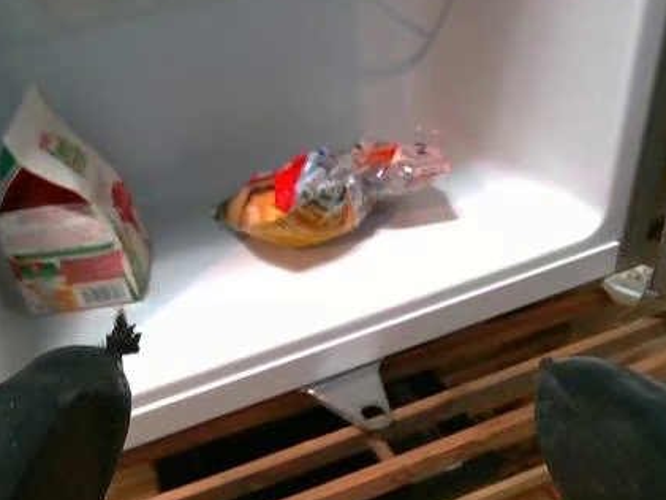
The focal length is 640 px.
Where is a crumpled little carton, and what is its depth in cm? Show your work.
Location: (60, 220)
Endpoints: (23, 99), (97, 308)
Span in the image = √((97 - 23)² + (308 - 99)²) = 222 px
Physical span ≈ 12.2 cm
Depth = focal length × physical span / span in the image = 640 × 12.2 / 222 = 35.2 cm
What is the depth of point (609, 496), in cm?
8.1
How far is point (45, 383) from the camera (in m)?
0.08
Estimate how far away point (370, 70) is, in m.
0.49
